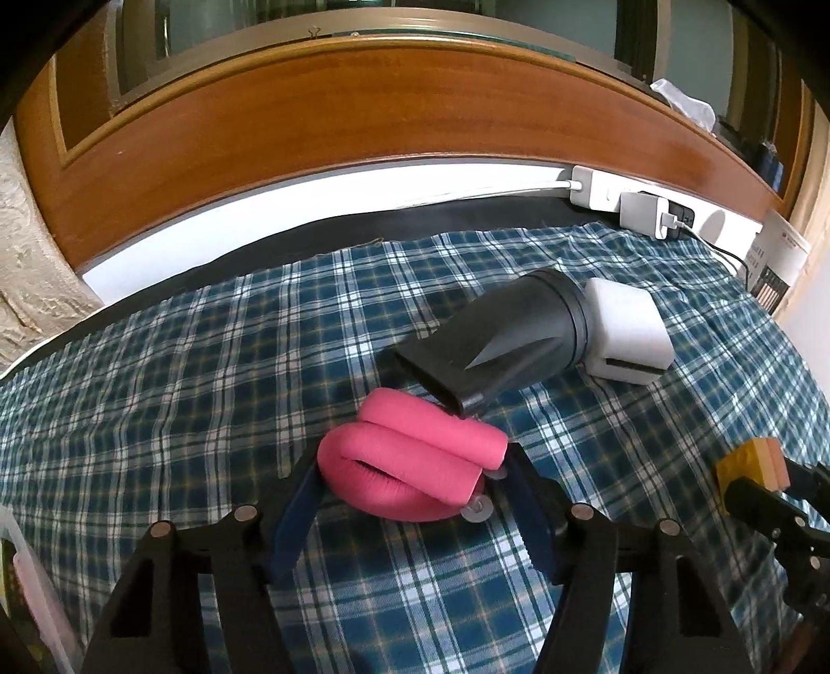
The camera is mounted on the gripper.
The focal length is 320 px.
**Question:** Which side of the white sponge block at (629, 347), left or right from the camera's view, is nearer to the pink foam roller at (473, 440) for a hand to reach in?
**Answer:** Left

**Question:** If the white sponge block at (629, 347) and the pink foam roller got mixed up and traded places, where would the pink foam roller sit relative to the white sponge block at (629, 347) afterward, left or right?
**Answer:** Right

**Question:** If the camera pans right, does the blue plaid cloth at (174, 410) leave the frame later or earlier than whatever is at the centre right now?
**Answer:** Earlier

**Question:** After a quarter turn to the left, which edge would the blue plaid cloth at (174, 410) be closer to, the bottom or top?
**Answer:** Bottom

